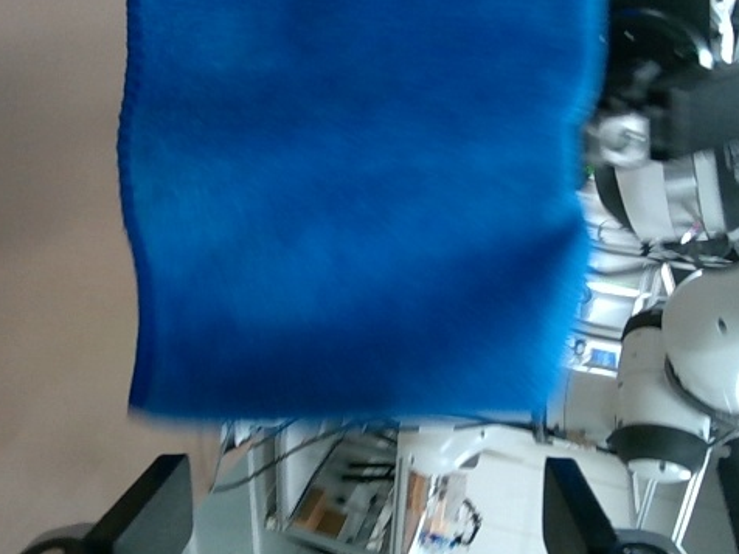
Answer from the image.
The z-distance from the camera to the point at x=84, y=207 is 64 centimeters.
The camera sees the point at x=482, y=115 at a depth of 12 centimeters.
From the viewpoint of this photo, the point at x=531, y=252 is 12 centimeters away.
A straight line from the point at x=482, y=115 to the point at x=84, y=207 would be 61 centimeters long.
Between the point at x=719, y=188 and the point at x=221, y=95, the greater distance from the camera belongs to the point at x=719, y=188.
